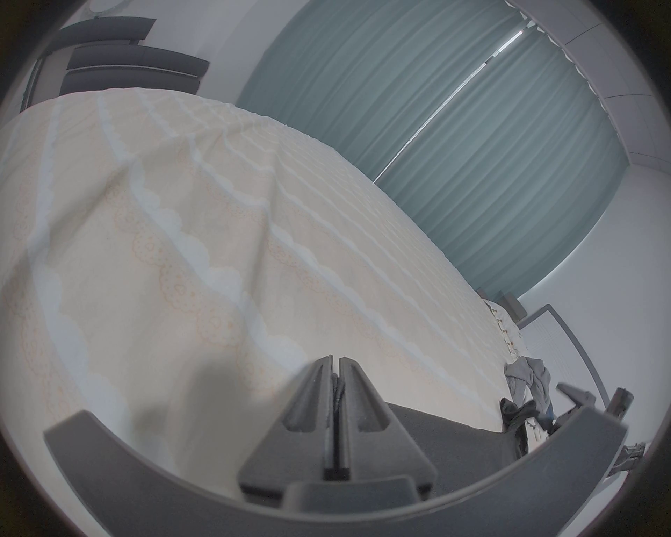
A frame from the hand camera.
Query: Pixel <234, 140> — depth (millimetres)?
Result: It's about 216 millimetres away.
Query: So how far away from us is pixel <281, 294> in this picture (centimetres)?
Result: 11.1 centimetres.
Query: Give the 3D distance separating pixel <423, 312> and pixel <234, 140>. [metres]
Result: It's about 0.371 metres.
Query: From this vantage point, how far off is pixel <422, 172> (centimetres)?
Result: It's 118.7 centimetres away.
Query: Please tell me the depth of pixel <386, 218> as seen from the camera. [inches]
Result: 19.0 inches.
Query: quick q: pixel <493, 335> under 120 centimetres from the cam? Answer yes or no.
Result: yes
